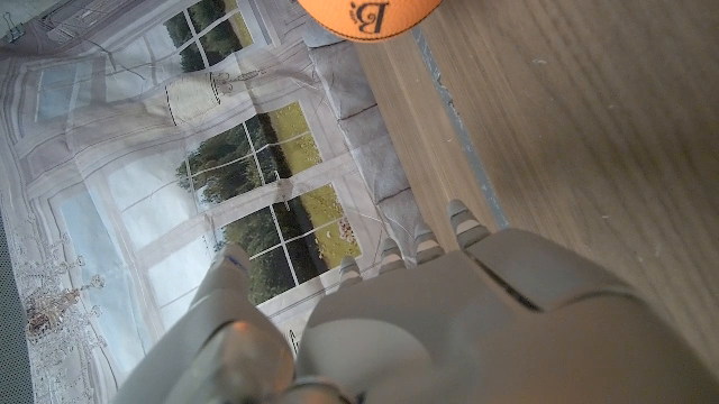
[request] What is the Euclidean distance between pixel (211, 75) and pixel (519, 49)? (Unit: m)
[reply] Around 0.645 metres.
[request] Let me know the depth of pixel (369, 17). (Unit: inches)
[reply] I'd estimate 4.9 inches.
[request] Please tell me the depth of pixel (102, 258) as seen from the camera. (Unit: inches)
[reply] Close to 19.6 inches.
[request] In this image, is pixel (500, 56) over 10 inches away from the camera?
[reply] no
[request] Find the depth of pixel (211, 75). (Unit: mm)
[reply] It's 582 millimetres away.
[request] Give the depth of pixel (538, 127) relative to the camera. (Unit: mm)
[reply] Close to 148 millimetres.
